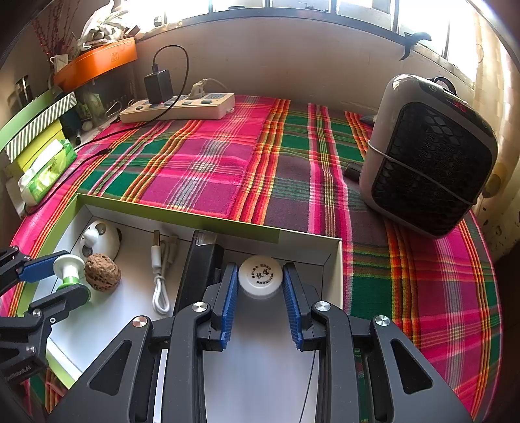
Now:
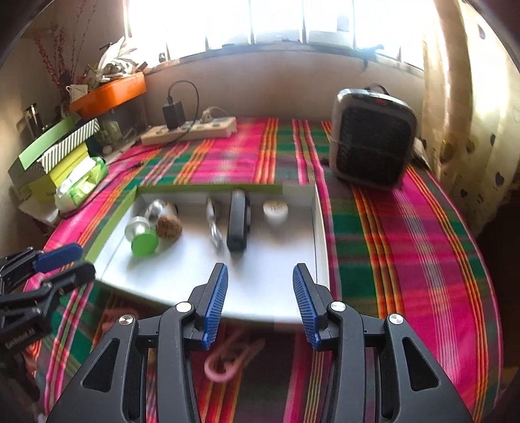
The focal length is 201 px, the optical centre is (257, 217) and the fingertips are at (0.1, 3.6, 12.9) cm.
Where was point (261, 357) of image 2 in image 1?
out of view
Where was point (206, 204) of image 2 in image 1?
[153, 245]
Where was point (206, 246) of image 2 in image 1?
[148, 310]
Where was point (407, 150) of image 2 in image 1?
[479, 191]
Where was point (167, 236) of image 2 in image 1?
[98, 288]
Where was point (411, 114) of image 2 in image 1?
[492, 136]
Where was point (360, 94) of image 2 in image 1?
[431, 86]
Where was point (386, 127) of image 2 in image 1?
[459, 149]
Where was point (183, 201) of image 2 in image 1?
[129, 225]
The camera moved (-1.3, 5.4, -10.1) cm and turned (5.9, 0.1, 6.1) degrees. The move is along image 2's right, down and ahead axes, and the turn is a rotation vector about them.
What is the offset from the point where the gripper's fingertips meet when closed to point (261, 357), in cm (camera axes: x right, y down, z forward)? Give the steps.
Match in image 1: out of view, so can't triangulate
Estimated depth ≈ 12.7 cm
Right of the camera ≈ 0.3 cm
Down from the camera ≈ 10.7 cm
Offset = (right, down, depth) − fingertips = (0.3, 10.7, 12.7) − (0.1, 3.6, 12.9) = (0.2, 7.1, -0.2) cm
Between the fingers? no
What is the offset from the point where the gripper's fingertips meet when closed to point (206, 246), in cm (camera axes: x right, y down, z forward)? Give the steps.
Match in image 1: (148, 310)
Lens distortion: too large to triangulate
Estimated depth ≈ 20.6 cm
Right of the camera ≈ -5.4 cm
Down from the camera ≈ 3.0 cm
Offset = (right, down, depth) − fingertips = (-5.4, 3.0, 20.6) − (0.1, 3.6, 12.9) = (-5.5, -0.6, 7.7) cm
Between the fingers? no
